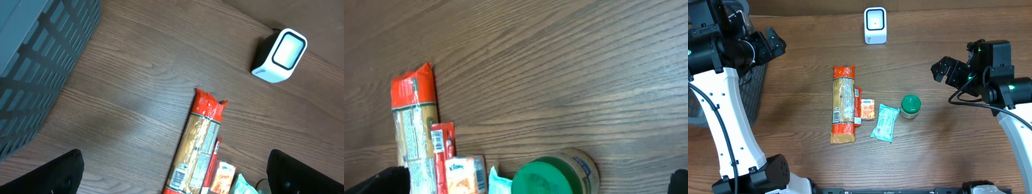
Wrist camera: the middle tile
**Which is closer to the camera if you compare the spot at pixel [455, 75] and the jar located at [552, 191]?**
The jar located at [552, 191] is closer to the camera.

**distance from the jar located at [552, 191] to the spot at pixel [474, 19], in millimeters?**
Around 279 mm.

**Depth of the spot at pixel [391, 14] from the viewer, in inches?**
Somewhere near 20.9 in.

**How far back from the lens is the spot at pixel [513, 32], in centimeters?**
Close to 37.5 cm.

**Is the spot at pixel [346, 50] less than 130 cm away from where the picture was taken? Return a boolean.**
true

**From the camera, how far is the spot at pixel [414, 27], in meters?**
Close to 0.491 m.

